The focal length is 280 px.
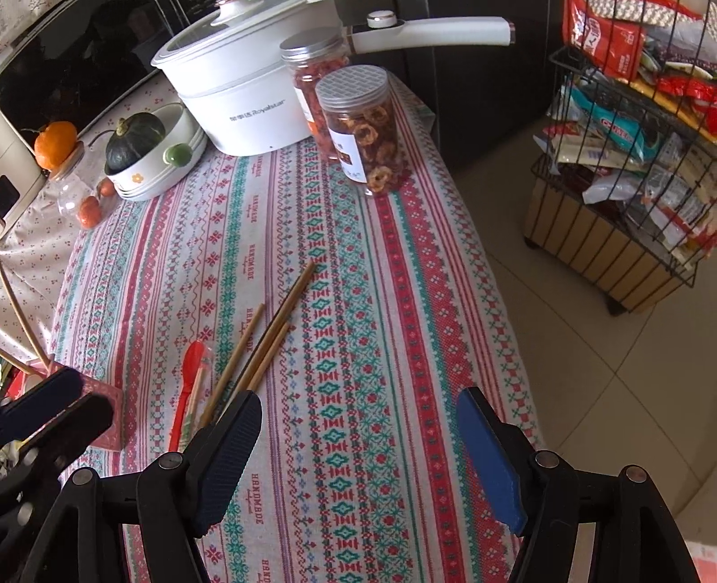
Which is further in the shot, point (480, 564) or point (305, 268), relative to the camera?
point (305, 268)

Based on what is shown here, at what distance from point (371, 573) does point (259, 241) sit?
310mm

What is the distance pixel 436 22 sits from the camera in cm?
28.6

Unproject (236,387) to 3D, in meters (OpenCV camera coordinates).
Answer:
(-0.101, 0.070, 0.251)

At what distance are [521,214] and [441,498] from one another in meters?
0.617

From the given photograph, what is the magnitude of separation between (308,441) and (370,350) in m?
0.084

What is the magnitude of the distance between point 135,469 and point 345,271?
0.286m

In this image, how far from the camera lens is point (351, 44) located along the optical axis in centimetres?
30.7

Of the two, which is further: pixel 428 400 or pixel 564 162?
pixel 564 162

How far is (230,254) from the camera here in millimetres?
325

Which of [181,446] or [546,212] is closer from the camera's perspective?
[181,446]

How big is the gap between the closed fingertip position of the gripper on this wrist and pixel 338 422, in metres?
0.115

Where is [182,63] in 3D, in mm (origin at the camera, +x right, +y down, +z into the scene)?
(-185, -247, 240)

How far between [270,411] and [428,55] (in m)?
0.545

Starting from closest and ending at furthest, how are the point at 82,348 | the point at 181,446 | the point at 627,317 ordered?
the point at 181,446, the point at 82,348, the point at 627,317

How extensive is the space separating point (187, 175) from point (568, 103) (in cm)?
56.5

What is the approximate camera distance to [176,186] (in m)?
0.406

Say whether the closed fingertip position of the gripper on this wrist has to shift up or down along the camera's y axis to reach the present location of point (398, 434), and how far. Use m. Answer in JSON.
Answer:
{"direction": "down", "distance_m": 0.056}

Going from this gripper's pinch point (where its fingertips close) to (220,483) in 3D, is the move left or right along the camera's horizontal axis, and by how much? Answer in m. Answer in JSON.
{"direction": "left", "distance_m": 0.039}

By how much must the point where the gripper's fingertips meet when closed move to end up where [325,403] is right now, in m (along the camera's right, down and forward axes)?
(-0.027, 0.040, 0.109)

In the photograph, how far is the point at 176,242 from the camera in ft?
1.155

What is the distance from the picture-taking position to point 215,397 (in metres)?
0.252

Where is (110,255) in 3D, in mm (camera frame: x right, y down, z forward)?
(-363, -67, 379)

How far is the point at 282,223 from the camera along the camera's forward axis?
0.326 m

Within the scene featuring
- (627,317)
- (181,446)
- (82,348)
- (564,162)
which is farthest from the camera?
(627,317)

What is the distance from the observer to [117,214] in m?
0.418

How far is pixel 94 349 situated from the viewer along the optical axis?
313 millimetres
